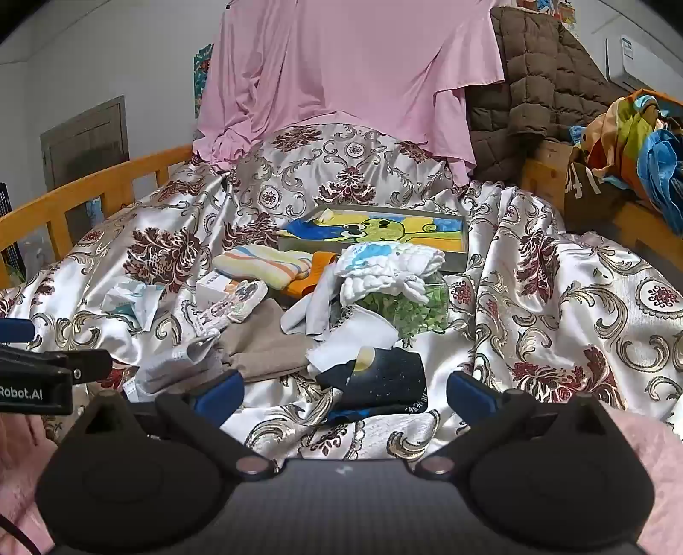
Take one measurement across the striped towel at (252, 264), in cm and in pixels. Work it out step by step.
Actual size ≈ 14.1 cm
Endpoints: (213, 258), (308, 274)
Apparent size = √((308 − 213)² + (274 − 258)²) = 96 px
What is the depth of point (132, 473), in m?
0.043
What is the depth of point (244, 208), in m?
0.755
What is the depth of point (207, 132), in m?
1.161
